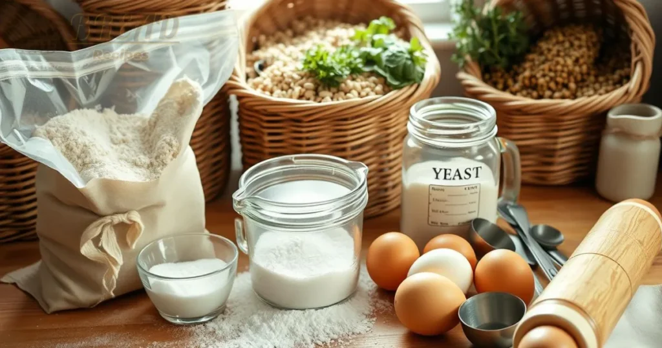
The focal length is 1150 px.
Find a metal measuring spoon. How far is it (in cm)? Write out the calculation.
Pixel: (529, 239)
Edges: (508, 202), (553, 277)
Span in pixels = sqrt((553 - 508)**2 + (277 - 202)**2) = 87 px
Physical span ~ 8.3 cm
Depth = focal length * physical span / span in pixels = 1150 * 8.3 / 87 = 109.7 cm
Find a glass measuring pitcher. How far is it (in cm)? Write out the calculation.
Pixel: (302, 229)
Edges: (300, 308), (304, 154)
Span in pixels = sqrt((304 - 300)**2 + (308 - 154)**2) = 154 px
Physical span ~ 13.3 cm
Depth = focal length * physical span / span in pixels = 1150 * 13.3 / 154 = 99.3 cm
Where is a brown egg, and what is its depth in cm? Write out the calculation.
Pixel: (428, 303)
Edges: (395, 299), (459, 308)
Span in pixels = sqrt((459 - 395)**2 + (308 - 299)**2) = 65 px
Physical span ~ 5.2 cm
Depth = focal length * physical span / span in pixels = 1150 * 5.2 / 65 = 92.0 cm
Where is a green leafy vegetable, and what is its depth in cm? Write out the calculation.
Pixel: (370, 57)
Edges: (303, 61), (425, 54)
Span in pixels = sqrt((425 - 303)**2 + (61 - 54)**2) = 122 px
Physical span ~ 12.0 cm
Depth = focal length * physical span / span in pixels = 1150 * 12.0 / 122 = 113.1 cm
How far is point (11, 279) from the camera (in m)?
1.05
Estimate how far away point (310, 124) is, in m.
1.10
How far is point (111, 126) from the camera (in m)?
1.00
